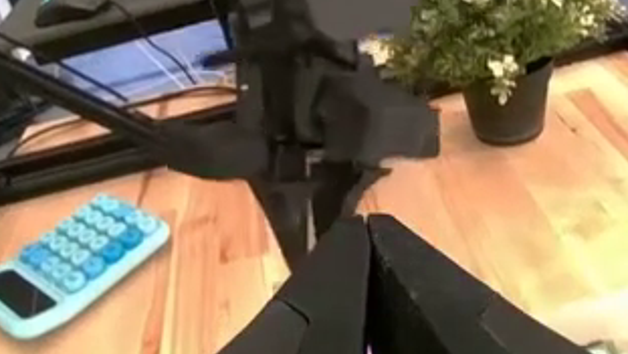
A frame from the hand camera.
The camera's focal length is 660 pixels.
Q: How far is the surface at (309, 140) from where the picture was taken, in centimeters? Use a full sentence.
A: From where the picture was taken, the surface at (309, 140) is about 36.3 cm away.
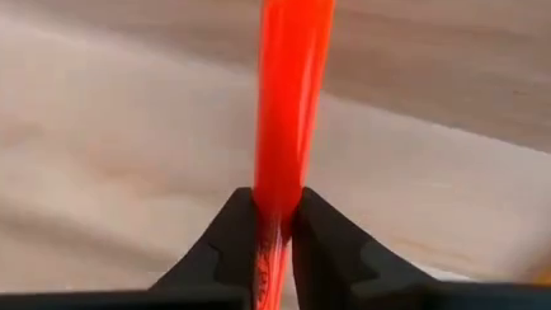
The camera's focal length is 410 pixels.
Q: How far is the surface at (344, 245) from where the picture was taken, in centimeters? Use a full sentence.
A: From where the picture was taken, the surface at (344, 245) is about 7.5 cm away.
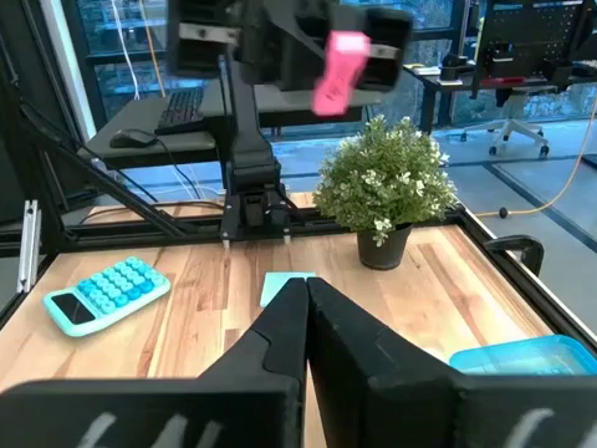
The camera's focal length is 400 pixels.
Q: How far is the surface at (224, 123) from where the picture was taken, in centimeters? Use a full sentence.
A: From where the picture was taken, the surface at (224, 123) is about 104.8 cm away.
